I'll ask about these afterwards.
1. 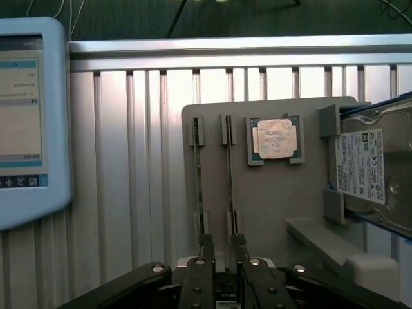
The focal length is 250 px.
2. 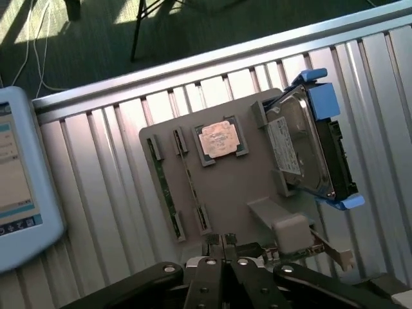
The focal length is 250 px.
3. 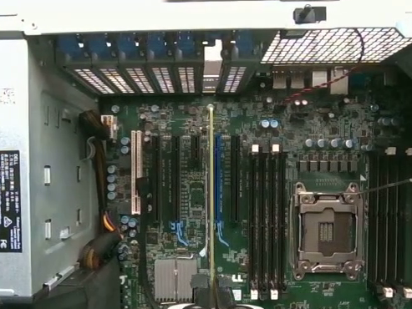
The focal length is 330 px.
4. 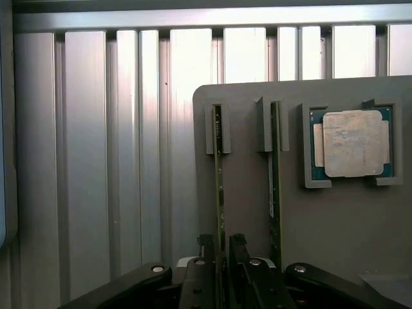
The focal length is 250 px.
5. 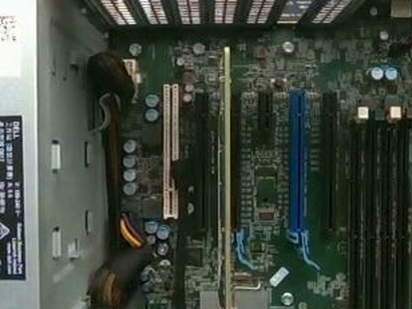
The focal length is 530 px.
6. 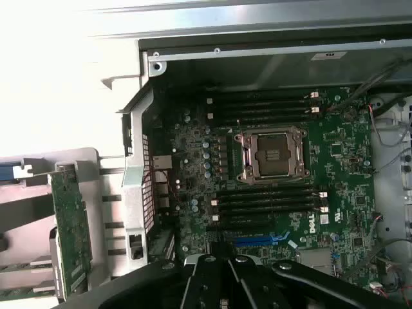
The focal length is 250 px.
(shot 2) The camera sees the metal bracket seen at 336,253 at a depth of twenty-four centimetres.
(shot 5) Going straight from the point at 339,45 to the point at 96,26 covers sixteen centimetres.
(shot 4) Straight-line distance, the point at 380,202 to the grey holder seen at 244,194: ten centimetres.
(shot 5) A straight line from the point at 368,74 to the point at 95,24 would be eighteen centimetres long.
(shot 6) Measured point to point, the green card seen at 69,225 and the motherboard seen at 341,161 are thirty-seven centimetres apart.
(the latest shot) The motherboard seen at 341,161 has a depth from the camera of thirty-six centimetres.
